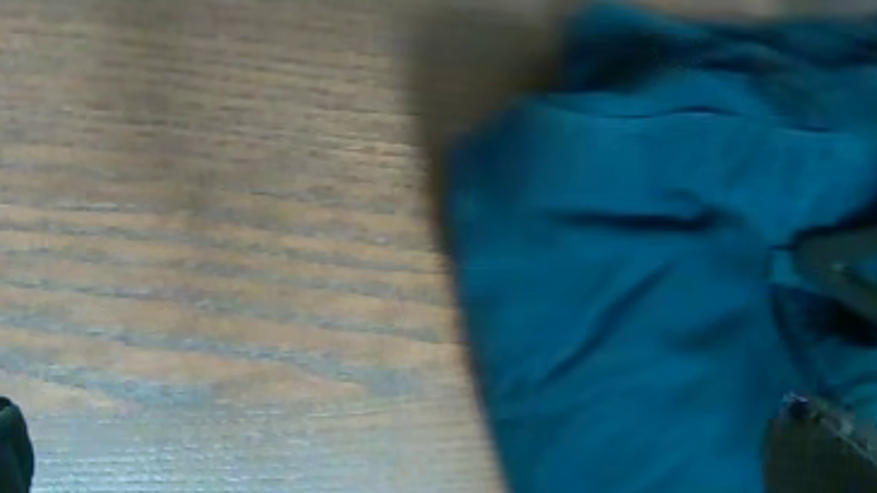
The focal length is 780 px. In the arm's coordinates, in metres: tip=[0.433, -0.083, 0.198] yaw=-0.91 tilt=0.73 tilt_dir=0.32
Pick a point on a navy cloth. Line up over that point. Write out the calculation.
Navy cloth: at (717, 138)
Going straight down, the gripper lands at: (235, 369)
Offset right in the picture ≈ 0.157 m
Offset up in the picture ≈ 0.082 m
Picture right, in the arm's axes = (cos(yaw), sin(yaw)) = (cos(-0.91), sin(-0.91)) = (0.614, -0.790)
Picture up, in the arm's axes = (-sin(yaw), cos(yaw)) = (0.790, 0.614)
Move = offset right × picture right + offset up × picture up = 0.157 × (0.614, -0.790) + 0.082 × (0.790, 0.614) = (0.161, -0.074) m
New position = tip + move = (0.433, -0.083) + (0.161, -0.074) = (0.594, -0.157) m
Length of the move = √(0.161² + (-0.074)²) = 0.177 m
Lined up before moving (within 0.02 m)? 0.177 ≥ 0.02, so no
